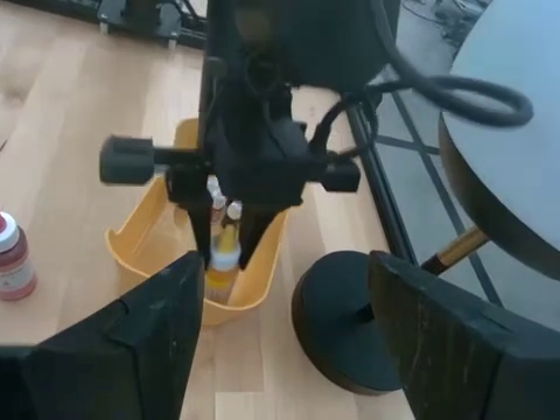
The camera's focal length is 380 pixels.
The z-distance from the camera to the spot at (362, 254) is 18.2 in.
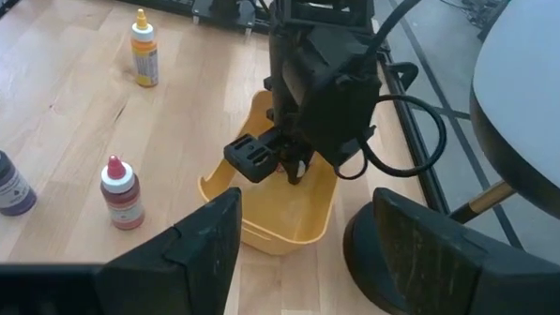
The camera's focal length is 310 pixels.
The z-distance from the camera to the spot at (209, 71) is 21.1 in.
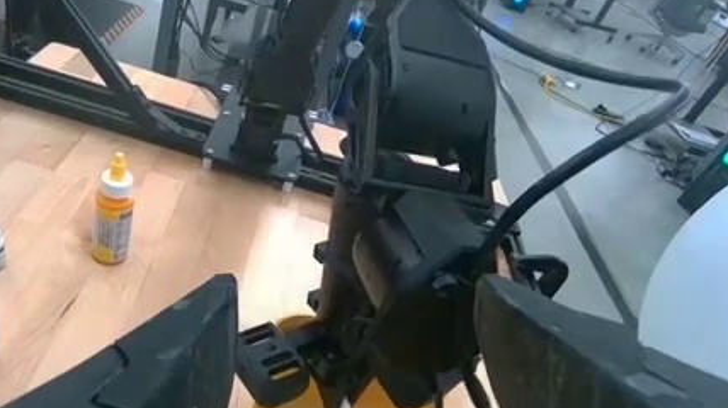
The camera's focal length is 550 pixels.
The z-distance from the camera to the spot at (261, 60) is 24.1 in.
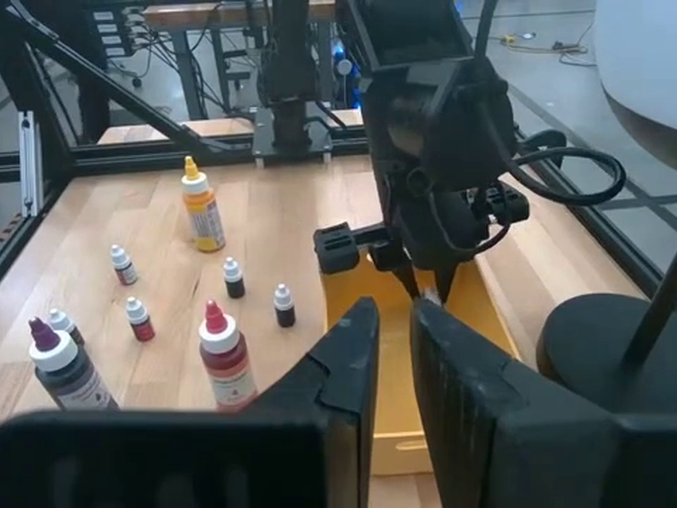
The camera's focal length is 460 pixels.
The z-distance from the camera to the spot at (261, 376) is 16.5 in.
